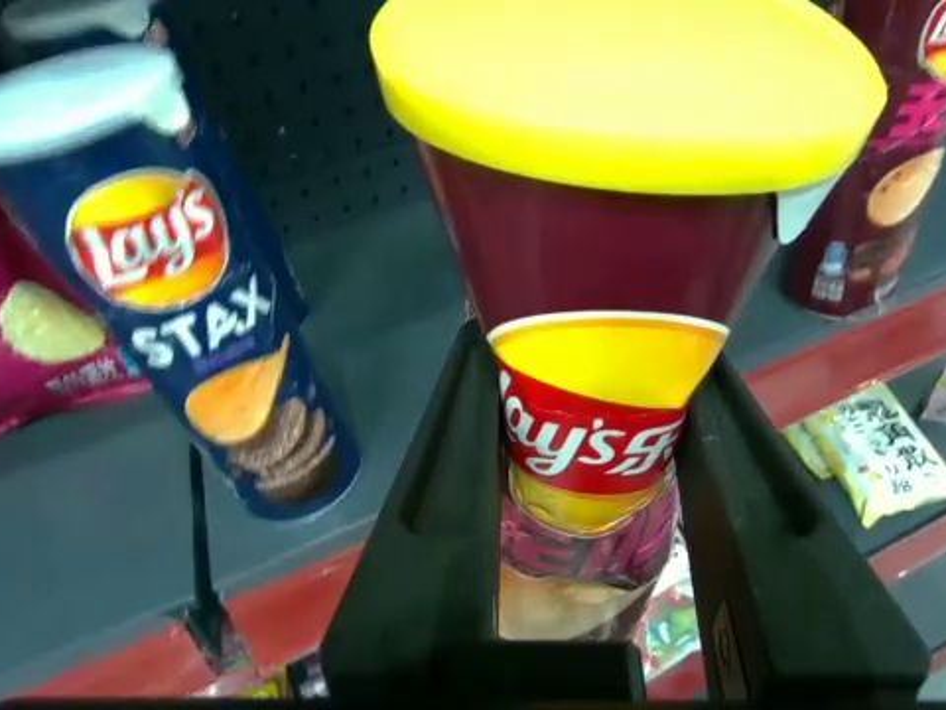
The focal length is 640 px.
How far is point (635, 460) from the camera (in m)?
0.10
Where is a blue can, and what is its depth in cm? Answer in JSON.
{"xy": [73, 131], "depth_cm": 17.9}
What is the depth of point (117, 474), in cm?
35.6
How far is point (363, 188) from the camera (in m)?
0.51
